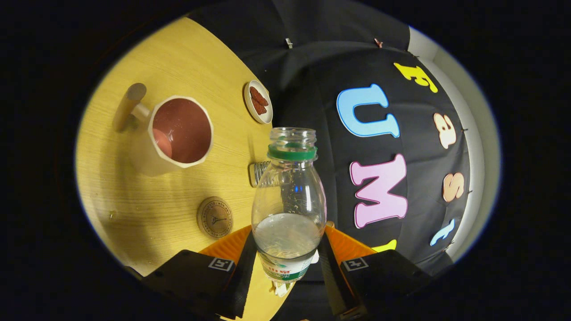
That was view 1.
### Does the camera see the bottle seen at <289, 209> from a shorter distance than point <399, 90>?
yes

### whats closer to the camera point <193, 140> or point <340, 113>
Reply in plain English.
Closer: point <193, 140>

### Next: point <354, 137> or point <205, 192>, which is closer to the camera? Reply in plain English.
That's point <205, 192>.

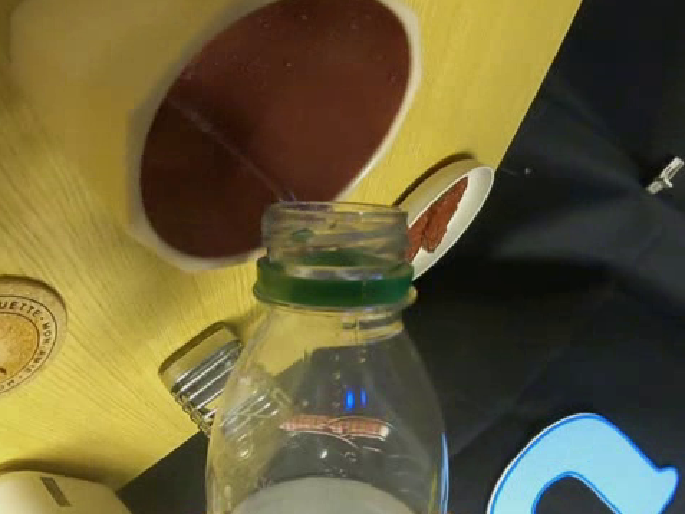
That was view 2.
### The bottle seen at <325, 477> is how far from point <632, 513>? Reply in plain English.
About 75.4 centimetres.

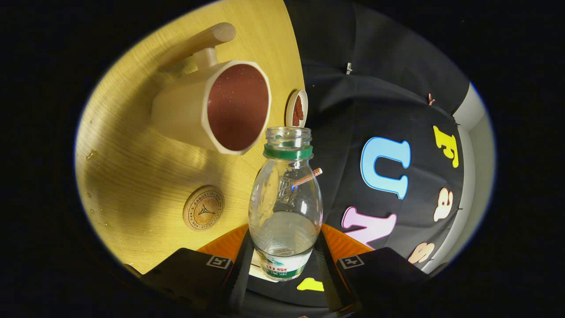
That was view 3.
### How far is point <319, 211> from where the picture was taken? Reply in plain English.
10.2 centimetres.

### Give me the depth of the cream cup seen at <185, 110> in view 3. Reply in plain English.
6.7 centimetres, roughly.

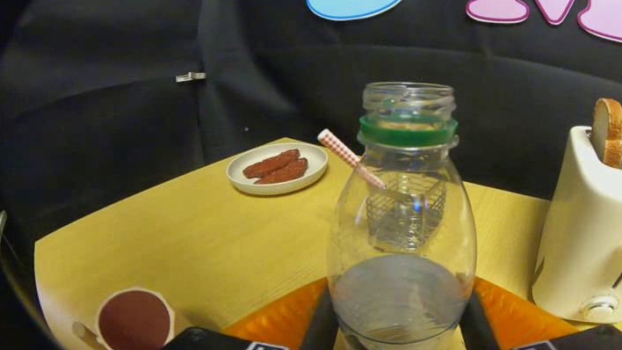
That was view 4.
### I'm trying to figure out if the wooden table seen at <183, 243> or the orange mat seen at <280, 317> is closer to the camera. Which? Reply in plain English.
The orange mat is the nearer one.

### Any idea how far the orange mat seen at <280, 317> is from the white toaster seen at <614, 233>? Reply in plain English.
Approximately 20.7 centimetres.

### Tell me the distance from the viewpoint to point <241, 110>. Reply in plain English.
About 95.5 centimetres.

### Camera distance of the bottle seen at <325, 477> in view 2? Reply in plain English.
About 8.5 centimetres.

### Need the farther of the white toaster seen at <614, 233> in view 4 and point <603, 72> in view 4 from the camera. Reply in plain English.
I think point <603, 72> in view 4.

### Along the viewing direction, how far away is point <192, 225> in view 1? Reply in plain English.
Its depth is about 18.5 centimetres.

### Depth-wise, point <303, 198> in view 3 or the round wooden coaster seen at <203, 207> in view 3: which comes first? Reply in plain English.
Point <303, 198> in view 3 is nearer the lens.

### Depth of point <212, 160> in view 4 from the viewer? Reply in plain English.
105.6 centimetres.

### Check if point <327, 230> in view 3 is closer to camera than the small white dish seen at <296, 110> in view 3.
yes

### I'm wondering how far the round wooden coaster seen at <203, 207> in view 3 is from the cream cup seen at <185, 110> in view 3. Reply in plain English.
20.1 centimetres or so.

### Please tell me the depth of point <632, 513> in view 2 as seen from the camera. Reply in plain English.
Close to 52.9 centimetres.

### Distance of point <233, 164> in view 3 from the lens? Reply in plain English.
Approximately 28.3 centimetres.

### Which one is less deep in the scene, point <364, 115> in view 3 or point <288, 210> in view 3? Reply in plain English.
Point <288, 210> in view 3 is nearer the lens.

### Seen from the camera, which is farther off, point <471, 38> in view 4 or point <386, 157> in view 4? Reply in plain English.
It would be point <471, 38> in view 4.

